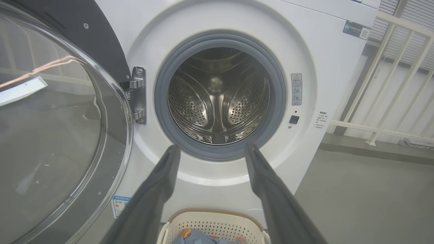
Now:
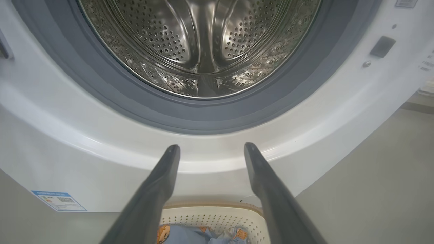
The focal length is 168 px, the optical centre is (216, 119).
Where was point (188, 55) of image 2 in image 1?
[207, 121]
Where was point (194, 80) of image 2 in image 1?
[210, 137]
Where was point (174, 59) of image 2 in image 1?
[198, 123]
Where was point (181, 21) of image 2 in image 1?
[203, 102]
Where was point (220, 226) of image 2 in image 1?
[226, 237]
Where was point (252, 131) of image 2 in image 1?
[242, 161]
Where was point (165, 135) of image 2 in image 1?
[196, 160]
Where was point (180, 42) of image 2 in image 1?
[202, 114]
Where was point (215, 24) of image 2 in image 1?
[223, 105]
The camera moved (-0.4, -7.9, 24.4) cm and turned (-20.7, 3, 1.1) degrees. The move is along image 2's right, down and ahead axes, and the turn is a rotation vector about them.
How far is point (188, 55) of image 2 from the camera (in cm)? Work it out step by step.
Same point in image 1: (207, 121)
Lens distortion: small
Corrected for the turn = (207, 121) rotated by (20.7, -3, -1.1) degrees = (197, 58)
Disparity in x = 197 - 188 = 9 px, too small to triangulate
Estimated depth ≈ 47.6 cm
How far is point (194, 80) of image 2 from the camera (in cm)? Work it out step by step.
Same point in image 1: (210, 137)
Lens distortion: small
Corrected for the turn = (210, 137) rotated by (20.7, -3, -1.1) degrees = (201, 75)
Disparity in x = 201 - 194 = 7 px, too small to triangulate
Estimated depth ≈ 49.3 cm
